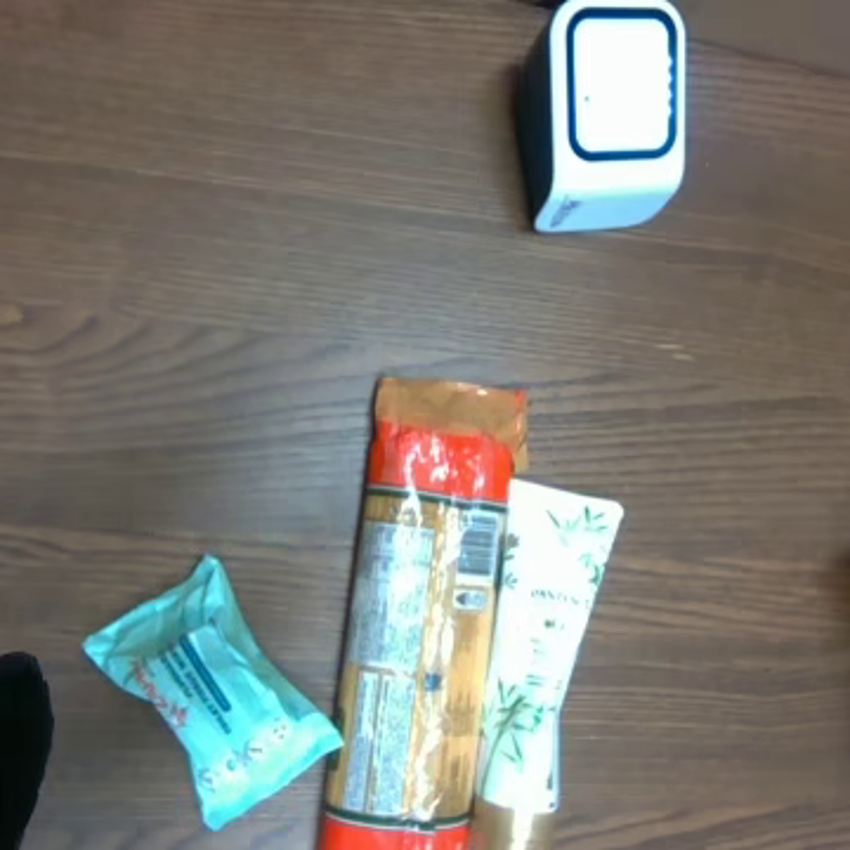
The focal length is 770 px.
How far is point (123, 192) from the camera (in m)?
0.459
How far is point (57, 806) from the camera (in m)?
0.415
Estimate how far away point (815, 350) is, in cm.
56.2
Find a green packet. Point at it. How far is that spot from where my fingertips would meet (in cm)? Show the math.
Where the fingertips would meet: pixel (435, 698), depth: about 9.5 cm
Green packet: pixel (180, 652), depth: about 40.4 cm
Ahead = object depth - fingertip depth = 40.4 - 9.5 = 30.9 cm
Right of the fingertips: about -13.8 cm
Down from the fingertips: about 8.5 cm
Total distance = sqrt(ahead^2 + right^2 + down^2) = sqrt(30.9^2 + (-13.8)^2 + 8.5^2) = 34.9 cm
